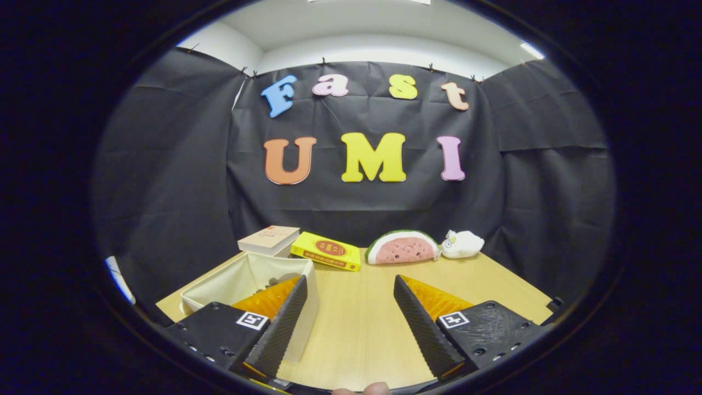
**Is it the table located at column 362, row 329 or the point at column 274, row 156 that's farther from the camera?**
the point at column 274, row 156

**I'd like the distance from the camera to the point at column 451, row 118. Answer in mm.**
908 mm

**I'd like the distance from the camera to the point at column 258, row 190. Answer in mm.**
960 mm

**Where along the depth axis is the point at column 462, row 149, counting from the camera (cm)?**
92.0 cm

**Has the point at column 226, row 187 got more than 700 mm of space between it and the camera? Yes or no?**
yes

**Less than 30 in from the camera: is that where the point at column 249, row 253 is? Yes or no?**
yes

